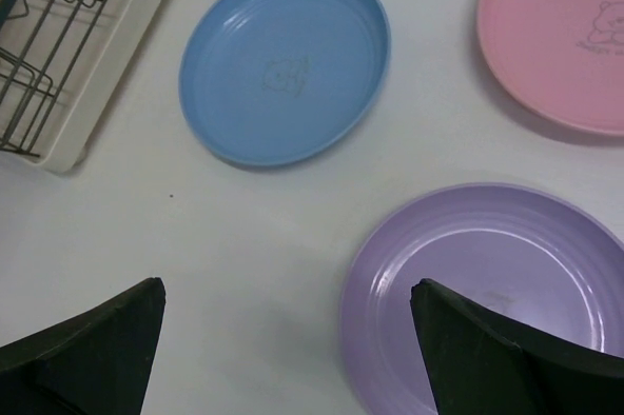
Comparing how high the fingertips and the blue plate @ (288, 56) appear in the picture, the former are lower.
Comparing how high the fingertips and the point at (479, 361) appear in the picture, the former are higher.
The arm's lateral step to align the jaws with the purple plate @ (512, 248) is 16.3 centimeters to the right.
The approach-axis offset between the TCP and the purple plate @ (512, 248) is 10.2 centimeters.
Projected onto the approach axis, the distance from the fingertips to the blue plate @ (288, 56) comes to 29.7 centimeters.
